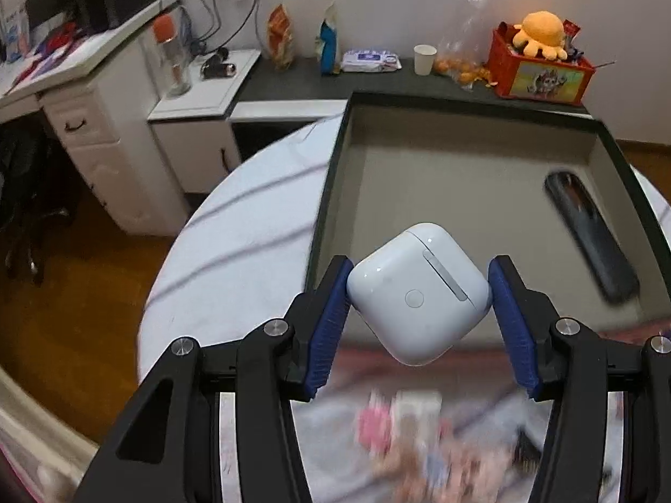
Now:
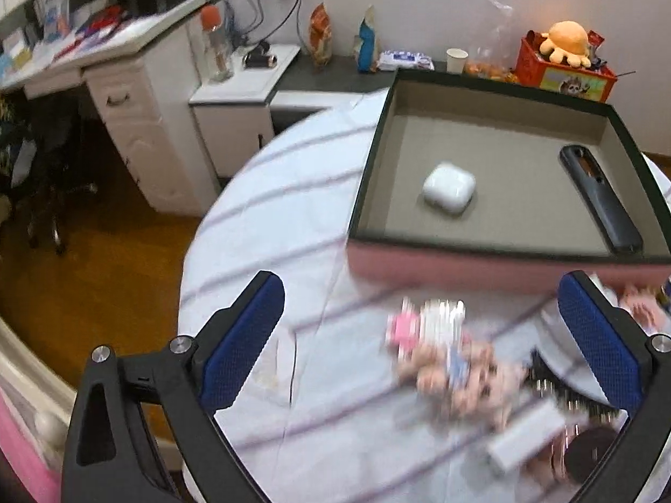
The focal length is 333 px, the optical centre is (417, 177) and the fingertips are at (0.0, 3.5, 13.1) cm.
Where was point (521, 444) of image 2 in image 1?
out of view
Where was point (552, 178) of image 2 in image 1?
[537, 215]
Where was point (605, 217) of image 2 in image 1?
[597, 258]
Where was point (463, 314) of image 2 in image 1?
[439, 406]
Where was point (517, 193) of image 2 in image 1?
[496, 239]
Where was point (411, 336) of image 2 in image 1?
[382, 436]
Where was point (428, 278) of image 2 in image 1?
[396, 366]
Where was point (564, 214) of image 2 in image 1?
[553, 262]
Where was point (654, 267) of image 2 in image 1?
[655, 321]
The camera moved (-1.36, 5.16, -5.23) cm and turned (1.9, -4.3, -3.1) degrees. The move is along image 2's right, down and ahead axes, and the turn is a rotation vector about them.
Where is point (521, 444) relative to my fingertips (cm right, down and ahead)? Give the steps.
In image 1: out of view, so can't triangulate
Depth: about 13.7 cm
Right of the camera: about 5.9 cm
Down from the camera: about 15.2 cm
From the fingertips = (right, down, depth) - fingertips = (5.9, 15.2, 13.7) - (0.0, 3.5, 13.1) = (5.9, 11.7, 0.6) cm
Between the fingers? no
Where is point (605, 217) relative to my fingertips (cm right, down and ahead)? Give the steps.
In image 1: (597, 258)
Lens distortion: too large to triangulate
Depth: about 29.5 cm
Right of the camera: about 18.9 cm
Down from the camera: about 4.0 cm
From the fingertips = (right, down, depth) - fingertips = (18.9, 4.0, 29.5) - (0.0, 3.5, 13.1) = (18.9, 0.5, 16.4) cm
Between the fingers? no
